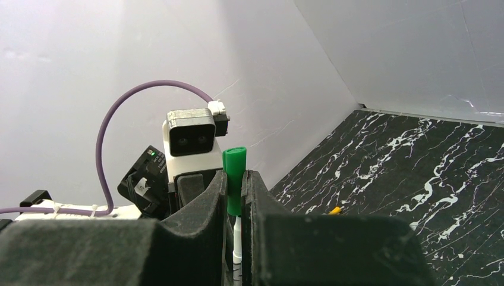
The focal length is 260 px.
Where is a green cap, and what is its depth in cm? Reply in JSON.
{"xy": [235, 154], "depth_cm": 13.6}
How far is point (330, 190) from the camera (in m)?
0.635
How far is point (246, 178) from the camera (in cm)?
12.8
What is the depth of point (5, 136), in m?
0.630
